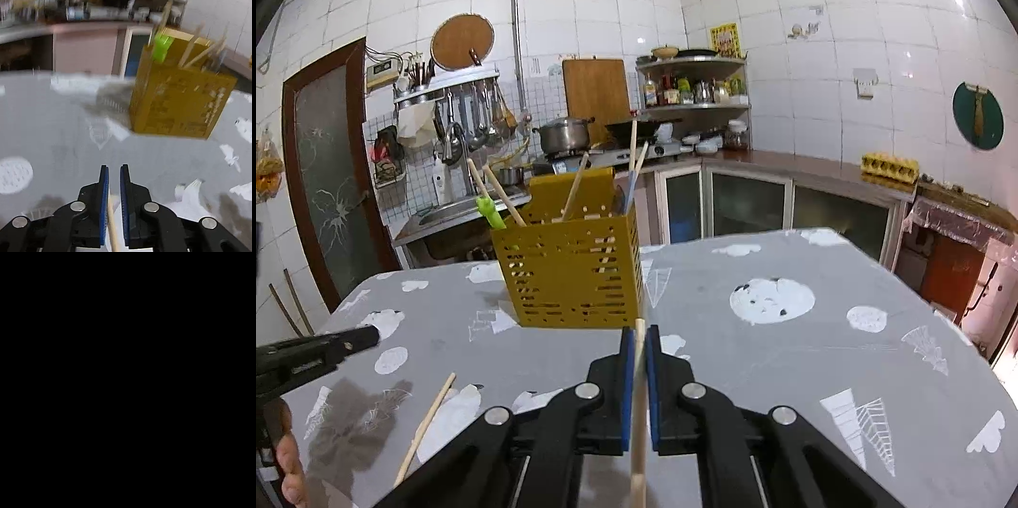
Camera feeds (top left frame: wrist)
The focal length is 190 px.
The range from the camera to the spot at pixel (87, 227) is 2.6 in.
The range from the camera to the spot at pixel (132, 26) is 49.9 in.
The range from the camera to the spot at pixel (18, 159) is 8.7 in.
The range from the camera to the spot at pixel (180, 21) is 69.2 in.
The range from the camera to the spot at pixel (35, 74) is 15.2 in.
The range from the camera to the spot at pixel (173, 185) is 9.7 in.
